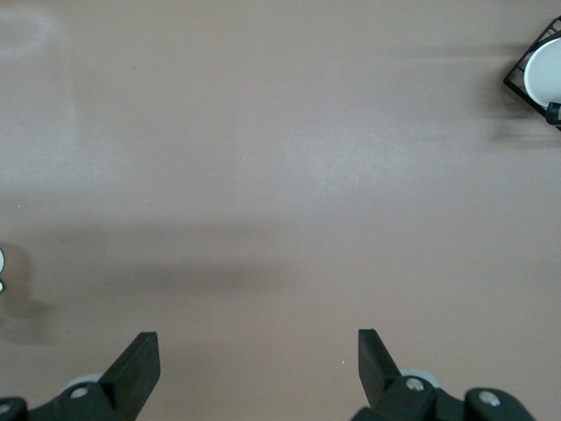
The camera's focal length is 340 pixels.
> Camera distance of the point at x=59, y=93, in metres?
0.570 metres from the camera.
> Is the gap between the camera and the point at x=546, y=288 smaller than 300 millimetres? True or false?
false
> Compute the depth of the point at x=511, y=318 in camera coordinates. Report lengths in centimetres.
Depth: 57.9 centimetres.
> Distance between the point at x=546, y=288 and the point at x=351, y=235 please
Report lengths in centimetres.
About 34.6 centimetres.
